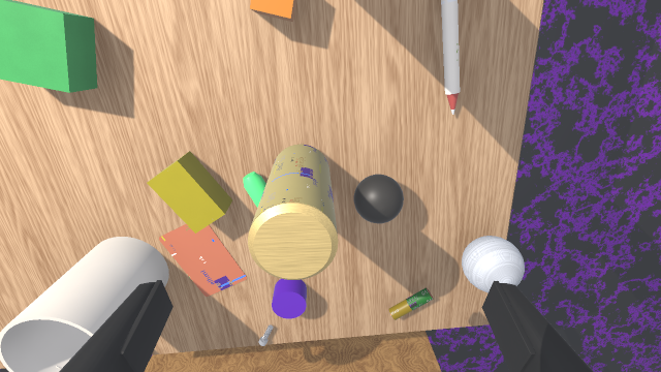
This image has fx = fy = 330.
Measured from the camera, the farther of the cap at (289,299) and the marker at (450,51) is the cap.
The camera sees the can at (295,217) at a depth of 18.2 cm.
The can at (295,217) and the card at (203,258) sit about 20.8 cm from each other.
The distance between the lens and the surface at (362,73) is 28.2 cm.
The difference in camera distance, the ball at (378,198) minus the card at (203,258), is -6.4 cm.
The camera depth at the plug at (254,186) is 29.7 cm.
